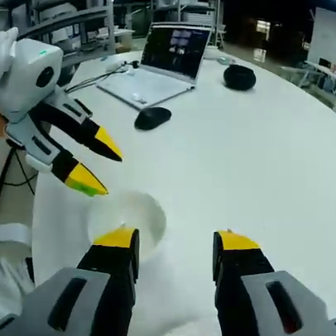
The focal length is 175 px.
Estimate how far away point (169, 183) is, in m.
0.31
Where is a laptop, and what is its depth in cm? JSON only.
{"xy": [163, 61], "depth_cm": 67.5}
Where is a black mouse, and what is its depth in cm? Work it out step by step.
Location: (153, 118)
Endpoints: (136, 118), (169, 118)
Span in pixels = 169 − 136 = 33 px
Physical span ≈ 8.6 cm
Depth = focal length × physical span ÷ span in pixels = 175 × 8.6 ÷ 33 = 45.6 cm
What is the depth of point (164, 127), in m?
0.44
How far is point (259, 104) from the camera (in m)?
0.57
